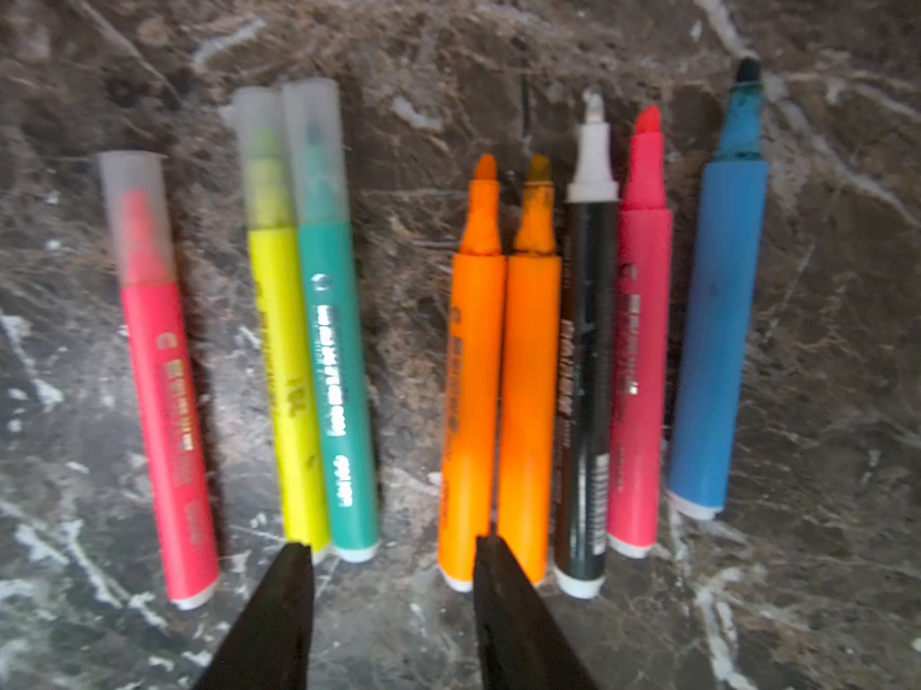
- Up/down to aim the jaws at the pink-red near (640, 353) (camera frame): Up
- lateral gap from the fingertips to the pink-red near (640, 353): 69 mm to the right
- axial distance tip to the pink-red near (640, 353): 51 mm
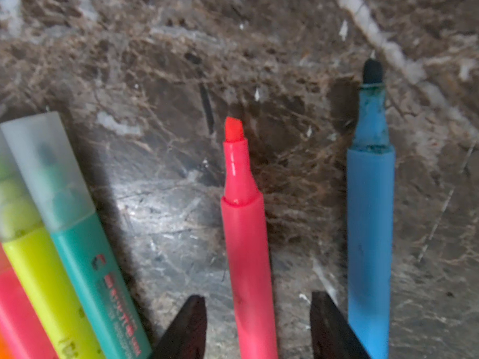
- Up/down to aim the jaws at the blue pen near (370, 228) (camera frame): Up
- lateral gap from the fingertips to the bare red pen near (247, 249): 4 mm to the left
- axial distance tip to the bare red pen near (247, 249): 5 mm
